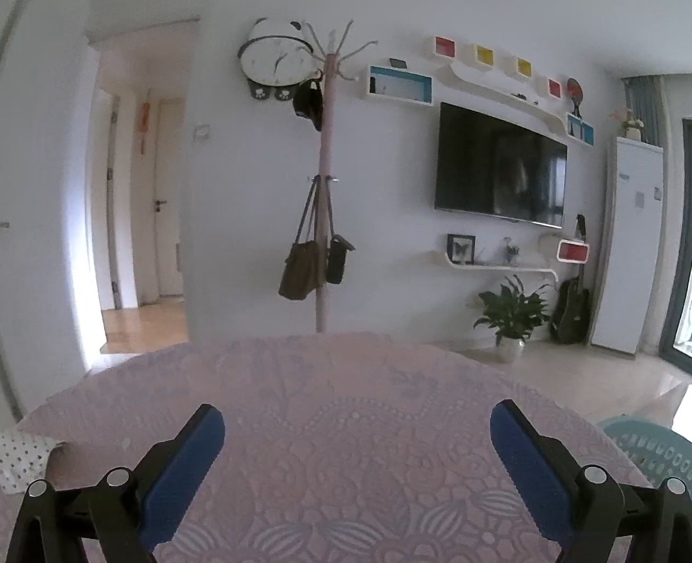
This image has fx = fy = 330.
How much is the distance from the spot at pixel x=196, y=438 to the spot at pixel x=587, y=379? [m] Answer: Roughly 2.28 meters.
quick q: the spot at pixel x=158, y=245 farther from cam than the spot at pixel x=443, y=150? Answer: Yes.
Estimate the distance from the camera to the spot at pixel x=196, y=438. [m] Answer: Roughly 0.08 meters.
